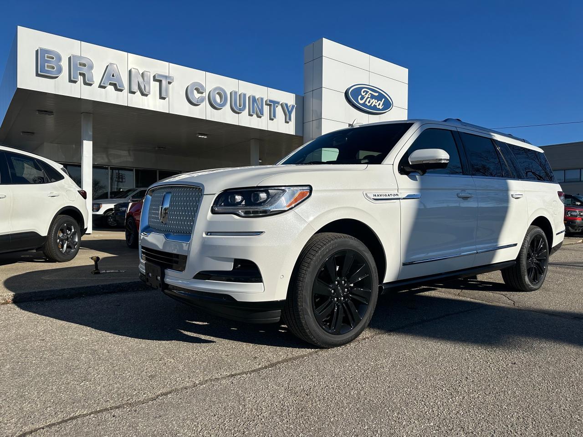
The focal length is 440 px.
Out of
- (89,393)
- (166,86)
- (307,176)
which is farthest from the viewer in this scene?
(166,86)

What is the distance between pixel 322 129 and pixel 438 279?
11.3 meters

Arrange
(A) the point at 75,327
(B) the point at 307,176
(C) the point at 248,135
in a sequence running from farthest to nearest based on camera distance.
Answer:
(C) the point at 248,135 > (A) the point at 75,327 > (B) the point at 307,176

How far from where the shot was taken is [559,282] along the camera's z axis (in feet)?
20.4

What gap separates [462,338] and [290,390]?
1684 mm

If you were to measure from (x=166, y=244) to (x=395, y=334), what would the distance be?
1959 mm

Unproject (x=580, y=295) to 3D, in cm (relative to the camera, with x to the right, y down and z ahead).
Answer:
(347, 92, 530)

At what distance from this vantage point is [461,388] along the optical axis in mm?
2615

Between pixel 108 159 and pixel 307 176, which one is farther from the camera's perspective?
pixel 108 159

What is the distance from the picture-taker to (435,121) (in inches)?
171

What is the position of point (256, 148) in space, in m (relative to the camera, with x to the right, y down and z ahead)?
(-1.34, -2.69, 16.97)

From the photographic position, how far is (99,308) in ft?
14.5

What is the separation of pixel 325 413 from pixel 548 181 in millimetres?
5063

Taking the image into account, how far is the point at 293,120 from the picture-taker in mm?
15141

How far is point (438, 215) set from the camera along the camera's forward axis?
394 centimetres

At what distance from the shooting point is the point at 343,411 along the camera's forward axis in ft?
7.65

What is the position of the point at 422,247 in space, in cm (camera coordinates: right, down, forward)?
(114, 25, 382)

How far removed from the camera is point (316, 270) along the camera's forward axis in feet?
9.89

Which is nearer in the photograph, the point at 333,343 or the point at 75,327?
the point at 333,343

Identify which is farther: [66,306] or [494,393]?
[66,306]

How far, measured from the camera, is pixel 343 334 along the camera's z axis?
3.26 metres

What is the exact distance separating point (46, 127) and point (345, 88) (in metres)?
10.3

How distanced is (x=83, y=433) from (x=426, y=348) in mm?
2329
